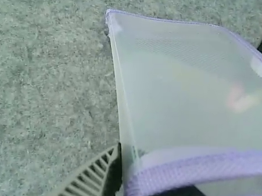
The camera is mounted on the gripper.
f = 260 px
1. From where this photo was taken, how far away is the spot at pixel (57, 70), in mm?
252 millimeters.
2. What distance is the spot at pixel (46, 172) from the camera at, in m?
0.225 meters.
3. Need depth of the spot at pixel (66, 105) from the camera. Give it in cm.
24.4 centimeters.
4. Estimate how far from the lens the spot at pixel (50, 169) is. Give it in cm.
22.6 centimeters.
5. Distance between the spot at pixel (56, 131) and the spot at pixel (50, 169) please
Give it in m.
0.033 meters.
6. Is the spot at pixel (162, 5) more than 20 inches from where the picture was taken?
No.
